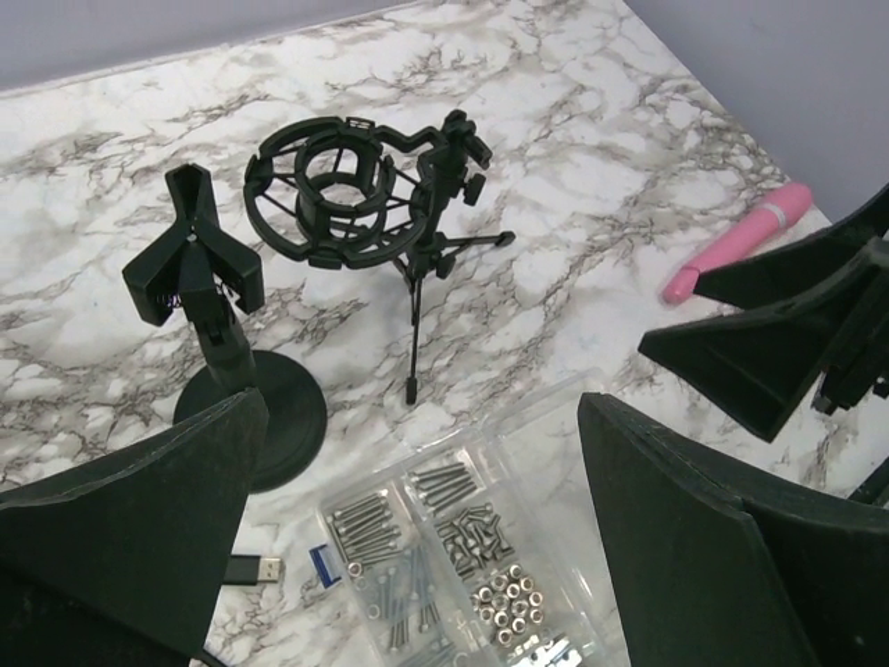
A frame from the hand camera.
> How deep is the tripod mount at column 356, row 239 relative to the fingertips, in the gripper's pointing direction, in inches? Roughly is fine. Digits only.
6
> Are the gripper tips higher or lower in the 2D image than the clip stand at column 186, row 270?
lower
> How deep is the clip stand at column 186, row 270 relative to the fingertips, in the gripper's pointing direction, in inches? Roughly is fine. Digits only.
3
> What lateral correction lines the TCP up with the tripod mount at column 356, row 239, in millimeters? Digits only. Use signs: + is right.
-41
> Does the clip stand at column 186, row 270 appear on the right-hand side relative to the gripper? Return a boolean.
false
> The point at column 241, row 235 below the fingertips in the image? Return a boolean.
false
